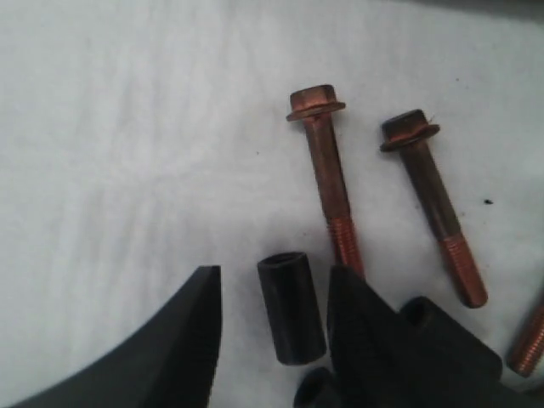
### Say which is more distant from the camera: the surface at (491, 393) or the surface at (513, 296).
the surface at (513, 296)

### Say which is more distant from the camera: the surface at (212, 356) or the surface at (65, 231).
the surface at (65, 231)

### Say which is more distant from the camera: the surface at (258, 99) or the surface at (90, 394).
the surface at (258, 99)

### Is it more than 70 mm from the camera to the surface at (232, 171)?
yep

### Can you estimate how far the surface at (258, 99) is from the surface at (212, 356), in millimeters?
100 mm

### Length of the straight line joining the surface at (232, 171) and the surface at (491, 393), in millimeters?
122 mm

